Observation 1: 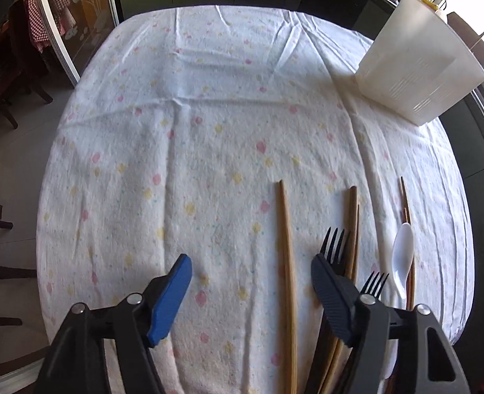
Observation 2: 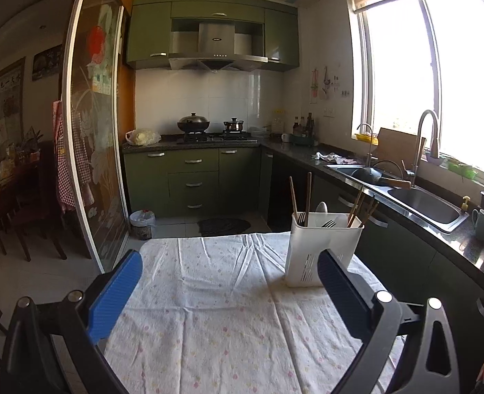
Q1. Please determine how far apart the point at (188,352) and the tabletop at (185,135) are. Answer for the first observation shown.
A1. roughly 16.9 cm

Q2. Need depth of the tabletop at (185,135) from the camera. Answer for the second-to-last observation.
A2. roughly 16.5 cm

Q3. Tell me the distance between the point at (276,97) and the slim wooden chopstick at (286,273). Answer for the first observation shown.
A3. roughly 16.2 cm

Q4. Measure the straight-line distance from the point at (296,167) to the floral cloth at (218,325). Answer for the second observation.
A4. roughly 118.2 cm

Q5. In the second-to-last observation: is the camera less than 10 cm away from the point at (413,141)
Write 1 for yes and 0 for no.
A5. 0

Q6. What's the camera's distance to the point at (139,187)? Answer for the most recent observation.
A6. roughly 182.7 cm

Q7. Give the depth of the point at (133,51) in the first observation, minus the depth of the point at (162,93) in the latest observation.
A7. -183.9 cm

